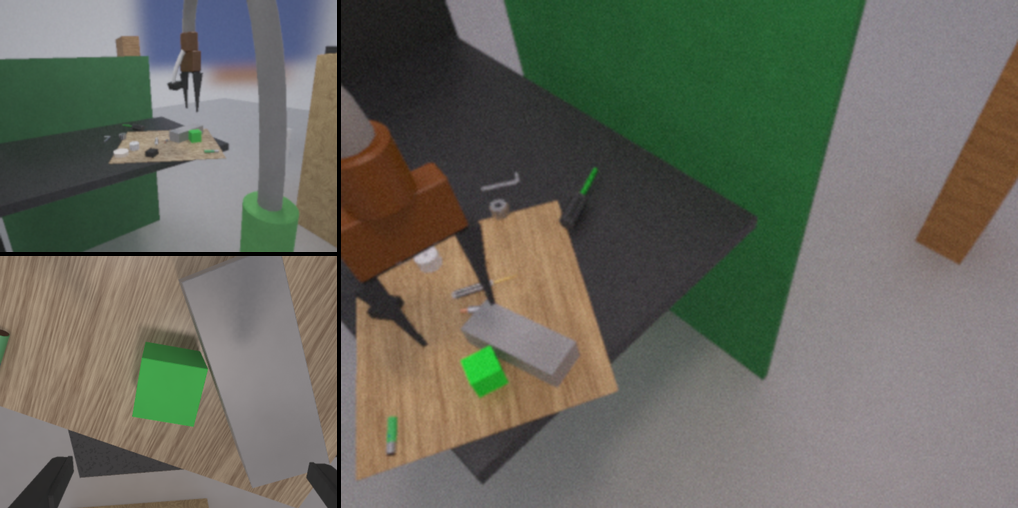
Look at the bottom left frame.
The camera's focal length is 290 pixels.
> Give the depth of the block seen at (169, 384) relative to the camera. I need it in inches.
6.4in
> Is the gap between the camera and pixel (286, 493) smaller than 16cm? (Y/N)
N
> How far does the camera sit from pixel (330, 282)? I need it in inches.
7.1in
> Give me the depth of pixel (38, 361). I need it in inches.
7.7in
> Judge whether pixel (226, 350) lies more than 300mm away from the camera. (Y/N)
N
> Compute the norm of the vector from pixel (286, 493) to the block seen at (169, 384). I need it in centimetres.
15.0cm
